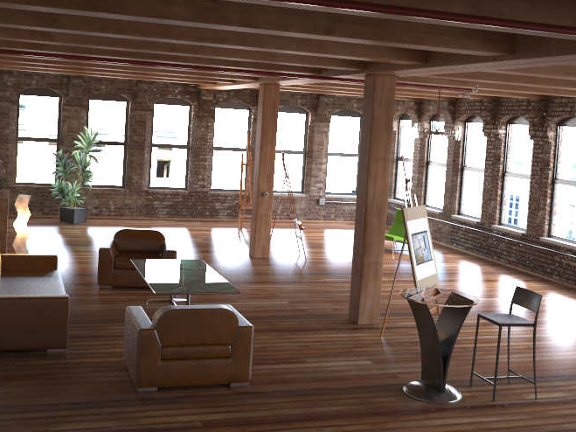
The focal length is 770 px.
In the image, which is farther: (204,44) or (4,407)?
(204,44)

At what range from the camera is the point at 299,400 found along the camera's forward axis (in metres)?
6.97

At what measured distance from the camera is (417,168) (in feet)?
59.0

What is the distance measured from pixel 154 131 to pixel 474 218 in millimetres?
7452

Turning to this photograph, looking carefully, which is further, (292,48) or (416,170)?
(416,170)

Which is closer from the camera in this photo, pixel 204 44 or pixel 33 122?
pixel 204 44

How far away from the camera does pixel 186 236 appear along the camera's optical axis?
15.7 meters

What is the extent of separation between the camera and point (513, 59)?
6.52 metres

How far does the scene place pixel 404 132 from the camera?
19004 mm

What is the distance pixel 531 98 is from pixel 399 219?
3.81 meters

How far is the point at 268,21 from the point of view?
5.76m

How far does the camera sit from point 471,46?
6363mm

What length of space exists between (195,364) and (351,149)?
13.2 metres

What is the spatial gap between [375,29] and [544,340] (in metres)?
5.17

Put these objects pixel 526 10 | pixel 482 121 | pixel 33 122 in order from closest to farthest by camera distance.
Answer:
pixel 526 10 → pixel 482 121 → pixel 33 122

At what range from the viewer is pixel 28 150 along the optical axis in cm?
1698

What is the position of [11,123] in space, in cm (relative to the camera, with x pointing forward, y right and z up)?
(1666, -601, 201)

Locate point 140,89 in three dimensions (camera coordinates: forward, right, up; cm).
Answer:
(1723, -333, 284)

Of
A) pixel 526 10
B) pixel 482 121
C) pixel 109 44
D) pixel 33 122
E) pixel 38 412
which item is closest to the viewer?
pixel 526 10

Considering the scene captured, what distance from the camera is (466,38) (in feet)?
20.8

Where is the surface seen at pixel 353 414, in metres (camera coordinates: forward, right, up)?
(6.73, 0.56, -1.68)

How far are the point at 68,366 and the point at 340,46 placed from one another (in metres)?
4.03

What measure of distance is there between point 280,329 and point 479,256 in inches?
293
